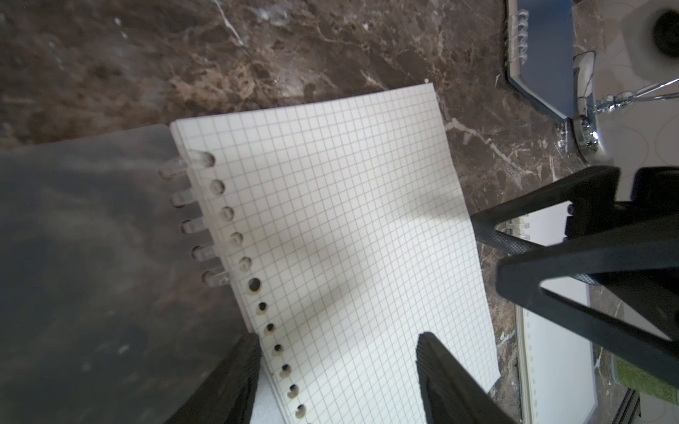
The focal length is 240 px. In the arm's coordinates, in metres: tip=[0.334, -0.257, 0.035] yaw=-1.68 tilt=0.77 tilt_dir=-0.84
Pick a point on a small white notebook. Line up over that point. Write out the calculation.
Small white notebook: at (354, 248)
Going straight down, the gripper lands at: (315, 328)
Gap right in the image: about 0.022 m
Gap up in the image: about 0.035 m
Image right, in the arm's axes = (cos(yaw), sin(yaw)) = (cos(-1.68), sin(-1.68)) = (-0.109, -0.994)
Image up, in the arm's axes = (-sin(yaw), cos(yaw)) = (0.994, -0.109)
Move = gap right * image right + gap up * image up = 0.022 * (-0.109, -0.994) + 0.035 * (0.994, -0.109) = (0.032, -0.026) m
Target = tip + move = (0.334, -0.257) + (0.032, -0.026) = (0.366, -0.283) m
Distance to move = sqrt(0.032^2 + (-0.026)^2) = 0.041 m
Lined up to begin with (within 0.02 m)? 0.041 >= 0.02, so no
